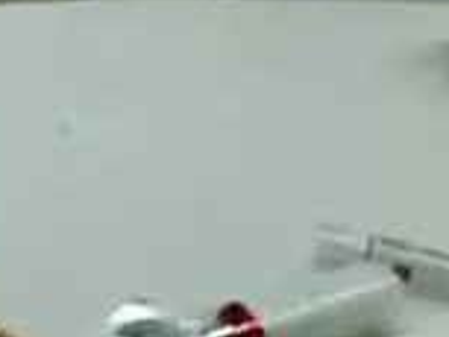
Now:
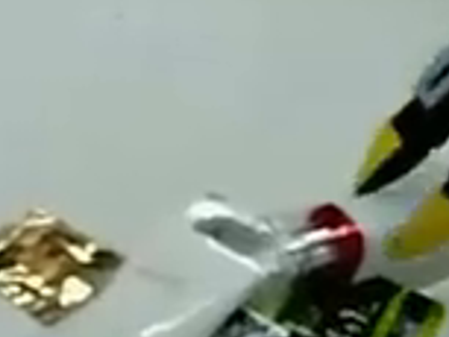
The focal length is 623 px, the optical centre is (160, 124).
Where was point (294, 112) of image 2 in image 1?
[222, 212]
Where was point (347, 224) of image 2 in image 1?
[250, 320]
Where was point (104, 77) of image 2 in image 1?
[44, 193]
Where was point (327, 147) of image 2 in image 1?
[250, 244]
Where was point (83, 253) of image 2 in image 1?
out of view
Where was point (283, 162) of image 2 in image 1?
[206, 262]
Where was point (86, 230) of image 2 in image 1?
out of view
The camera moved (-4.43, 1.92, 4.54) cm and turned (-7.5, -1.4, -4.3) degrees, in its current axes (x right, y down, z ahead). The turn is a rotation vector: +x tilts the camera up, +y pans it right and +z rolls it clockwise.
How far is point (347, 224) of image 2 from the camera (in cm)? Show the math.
Match in image 1: (250, 320)
Lens distortion: too large to triangulate
Depth ≈ 31.0 cm
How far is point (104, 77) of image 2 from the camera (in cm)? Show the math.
Match in image 1: (44, 193)
Lens distortion: small
With the camera's turn undone = (44, 193) rotated by (7.5, 1.4, 4.3) degrees = (58, 103)
Parallax in x = 58 − 104 = -46 px
Pixels from centre = 58 − 160 = -102 px
Depth = (focal length × move right − pixels from centre × move ahead) / parallax = (623 × (-4.43) − (-102) × 4.54) / (-46) = (-2759.89 − (-463.08)) / (-46) = -2296.81 / (-46) = 49.9 cm
